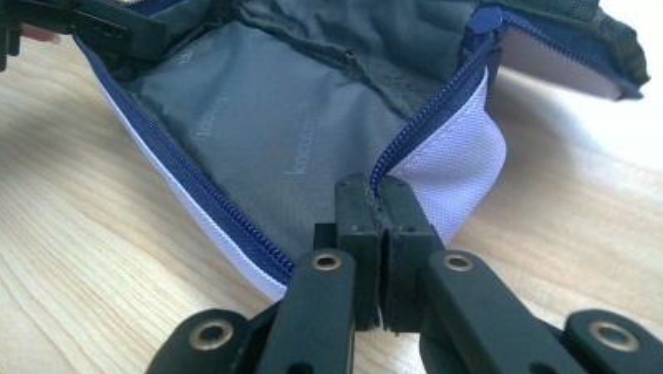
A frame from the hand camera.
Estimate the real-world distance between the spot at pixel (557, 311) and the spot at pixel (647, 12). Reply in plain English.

As the crow flies, the spot at pixel (557, 311) to the spot at pixel (647, 12) is 24.9 cm.

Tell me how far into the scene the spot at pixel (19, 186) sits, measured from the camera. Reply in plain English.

The spot at pixel (19, 186) has a depth from the camera of 21.5 cm.

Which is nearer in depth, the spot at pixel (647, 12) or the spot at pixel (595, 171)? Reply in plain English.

Comparing how far the spot at pixel (647, 12) and the spot at pixel (595, 171) are from the camera, the nearer is the spot at pixel (595, 171).

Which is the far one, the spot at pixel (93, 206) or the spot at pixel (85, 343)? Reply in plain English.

Of the spot at pixel (93, 206) and the spot at pixel (85, 343), the more distant from the viewpoint is the spot at pixel (93, 206).

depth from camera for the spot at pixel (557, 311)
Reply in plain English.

From the viewpoint of this photo, the spot at pixel (557, 311) is 13.2 cm away.

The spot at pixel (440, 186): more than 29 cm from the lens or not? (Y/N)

N.

